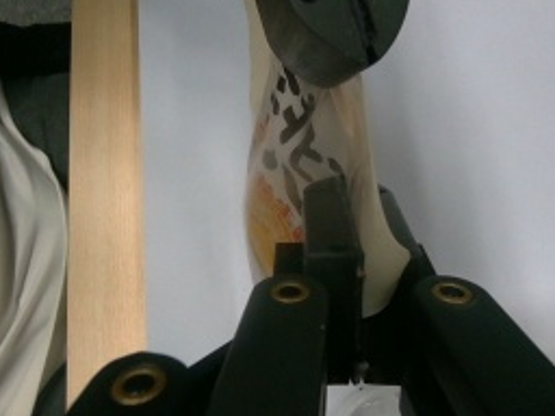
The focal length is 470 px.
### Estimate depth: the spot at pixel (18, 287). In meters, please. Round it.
0.32 meters.

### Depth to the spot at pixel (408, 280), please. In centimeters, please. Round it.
8 centimeters.

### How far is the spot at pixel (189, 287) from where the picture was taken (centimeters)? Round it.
28 centimeters.

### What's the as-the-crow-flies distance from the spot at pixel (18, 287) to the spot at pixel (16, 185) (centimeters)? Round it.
7 centimeters.

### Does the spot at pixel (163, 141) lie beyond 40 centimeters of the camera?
Nope.

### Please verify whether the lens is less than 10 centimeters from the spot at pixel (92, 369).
Nope.

